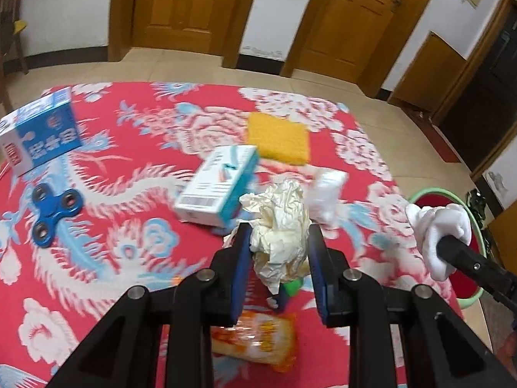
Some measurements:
Side to side, the width of the yellow sponge at (x=280, y=139) is about 3.2 in.
